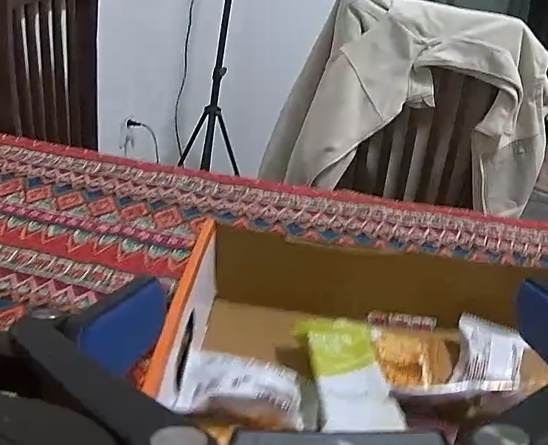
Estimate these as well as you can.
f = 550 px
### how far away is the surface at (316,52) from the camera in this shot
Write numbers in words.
One hundred fifteen centimetres.

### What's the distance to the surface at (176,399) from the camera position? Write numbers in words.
Thirty centimetres.

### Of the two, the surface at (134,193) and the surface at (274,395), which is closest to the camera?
The surface at (274,395).

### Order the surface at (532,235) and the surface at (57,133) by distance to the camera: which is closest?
The surface at (532,235).

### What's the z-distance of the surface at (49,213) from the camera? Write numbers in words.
Fifty-two centimetres.

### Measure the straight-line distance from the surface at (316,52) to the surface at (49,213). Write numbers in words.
Eighty centimetres.

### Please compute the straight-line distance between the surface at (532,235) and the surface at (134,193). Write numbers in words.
Forty-seven centimetres.

